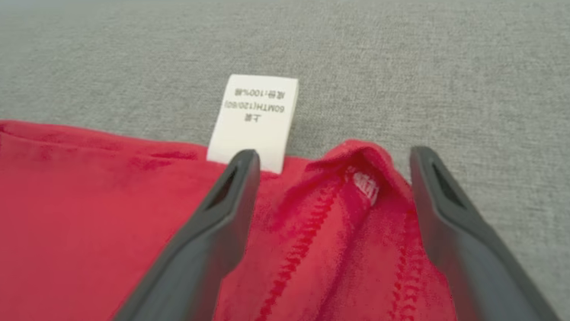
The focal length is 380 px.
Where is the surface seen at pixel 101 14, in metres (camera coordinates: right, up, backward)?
(-0.133, 0.106, -0.275)

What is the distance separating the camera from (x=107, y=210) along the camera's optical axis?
0.445 ft

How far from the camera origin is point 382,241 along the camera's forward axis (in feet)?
0.35

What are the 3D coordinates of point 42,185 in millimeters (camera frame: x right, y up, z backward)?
(-91, -9, -150)

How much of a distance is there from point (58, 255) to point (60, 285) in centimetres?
1.2

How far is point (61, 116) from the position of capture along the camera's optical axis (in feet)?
0.61

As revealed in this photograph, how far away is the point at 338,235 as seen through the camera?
0.10 metres

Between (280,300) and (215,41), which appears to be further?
(215,41)

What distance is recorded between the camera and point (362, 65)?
0.17 metres

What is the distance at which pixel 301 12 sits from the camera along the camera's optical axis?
8.50 inches

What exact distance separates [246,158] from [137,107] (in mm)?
96

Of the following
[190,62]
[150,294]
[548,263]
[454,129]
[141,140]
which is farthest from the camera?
[190,62]

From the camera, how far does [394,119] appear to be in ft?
0.46

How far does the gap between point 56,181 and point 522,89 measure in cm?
18.3

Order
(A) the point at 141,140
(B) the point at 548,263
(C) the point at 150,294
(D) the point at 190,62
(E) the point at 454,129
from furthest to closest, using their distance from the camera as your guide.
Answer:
(D) the point at 190,62
(A) the point at 141,140
(E) the point at 454,129
(B) the point at 548,263
(C) the point at 150,294

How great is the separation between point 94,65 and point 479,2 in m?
0.22

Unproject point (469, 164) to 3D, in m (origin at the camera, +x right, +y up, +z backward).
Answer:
(0.061, -0.002, -0.120)

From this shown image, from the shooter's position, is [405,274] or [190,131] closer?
[405,274]

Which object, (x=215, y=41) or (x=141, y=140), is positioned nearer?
(x=141, y=140)

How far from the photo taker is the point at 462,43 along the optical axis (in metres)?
0.17

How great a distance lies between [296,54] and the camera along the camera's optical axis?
0.602 feet

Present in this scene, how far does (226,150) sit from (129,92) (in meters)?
0.09
